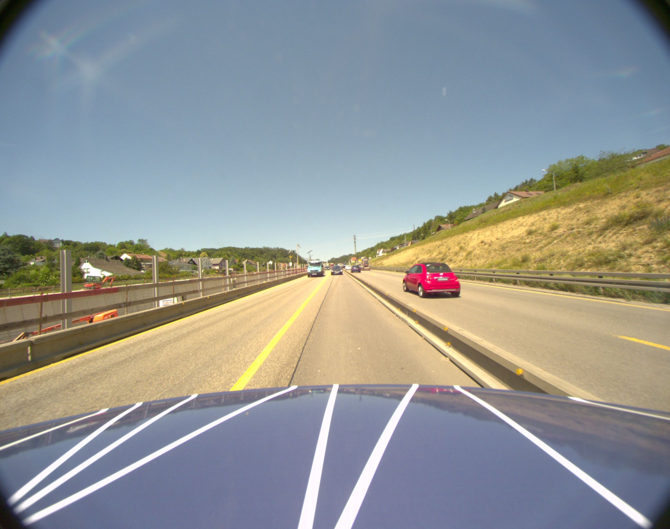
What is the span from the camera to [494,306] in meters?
8.28

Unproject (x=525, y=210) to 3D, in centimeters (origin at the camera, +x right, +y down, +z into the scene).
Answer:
(2317, -691, 2877)

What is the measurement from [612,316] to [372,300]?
7241mm

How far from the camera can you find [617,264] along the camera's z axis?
12.0 m

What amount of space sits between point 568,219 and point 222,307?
27.1 m

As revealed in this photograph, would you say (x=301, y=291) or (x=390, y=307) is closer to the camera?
(x=390, y=307)

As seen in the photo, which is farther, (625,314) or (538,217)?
(538,217)

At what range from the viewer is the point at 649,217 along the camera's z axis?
13.6 meters

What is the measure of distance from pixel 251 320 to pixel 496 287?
43.4 feet

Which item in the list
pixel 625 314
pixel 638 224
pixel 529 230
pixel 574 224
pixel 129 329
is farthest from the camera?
pixel 529 230

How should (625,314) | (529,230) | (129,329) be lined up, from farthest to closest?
(529,230) → (625,314) → (129,329)

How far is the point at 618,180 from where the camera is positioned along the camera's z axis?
19.7m

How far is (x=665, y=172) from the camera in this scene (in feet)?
52.8

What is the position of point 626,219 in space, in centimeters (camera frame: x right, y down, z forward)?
(1781, -289, 1442)

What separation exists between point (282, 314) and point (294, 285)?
12247 millimetres

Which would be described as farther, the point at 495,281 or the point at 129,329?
the point at 495,281

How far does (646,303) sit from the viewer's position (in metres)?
7.54

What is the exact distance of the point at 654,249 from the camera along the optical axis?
37.5 feet

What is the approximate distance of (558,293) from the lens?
409 inches

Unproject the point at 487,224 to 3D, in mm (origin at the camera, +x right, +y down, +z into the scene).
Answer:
(22196, -6243, 34430)

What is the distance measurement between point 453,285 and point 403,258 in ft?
165

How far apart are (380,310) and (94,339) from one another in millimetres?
7450

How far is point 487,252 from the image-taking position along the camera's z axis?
988 inches
